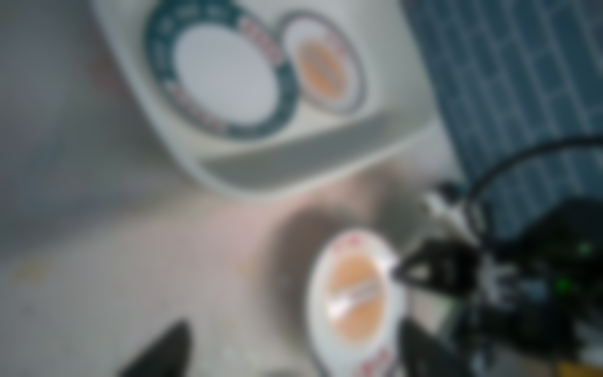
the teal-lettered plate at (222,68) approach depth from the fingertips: 24.2 centimetres
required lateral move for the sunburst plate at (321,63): right
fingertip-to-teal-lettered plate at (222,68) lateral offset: 9.1 centimetres to the left
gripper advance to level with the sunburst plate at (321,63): 35.6 centimetres
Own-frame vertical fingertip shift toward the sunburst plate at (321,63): up
